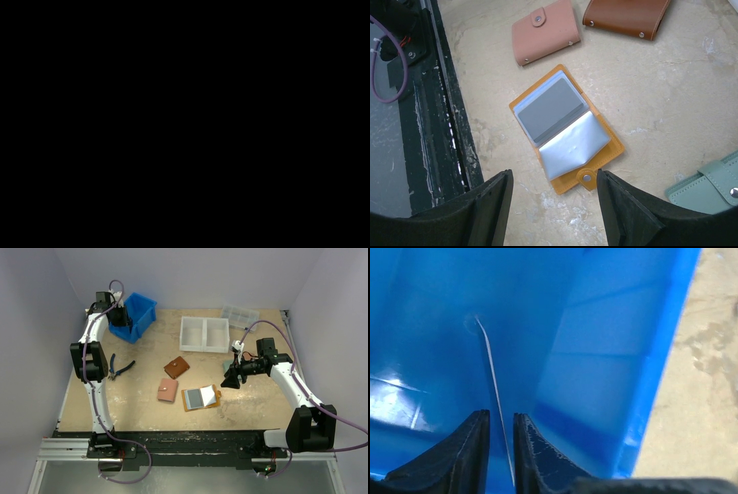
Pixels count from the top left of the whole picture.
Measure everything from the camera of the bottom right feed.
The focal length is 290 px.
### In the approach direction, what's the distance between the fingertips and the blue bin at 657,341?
1.4 centimeters

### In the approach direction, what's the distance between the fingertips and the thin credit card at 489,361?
7.1 centimeters

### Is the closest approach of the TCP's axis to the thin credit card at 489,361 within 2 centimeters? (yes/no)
No

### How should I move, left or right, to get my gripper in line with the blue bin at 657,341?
Right

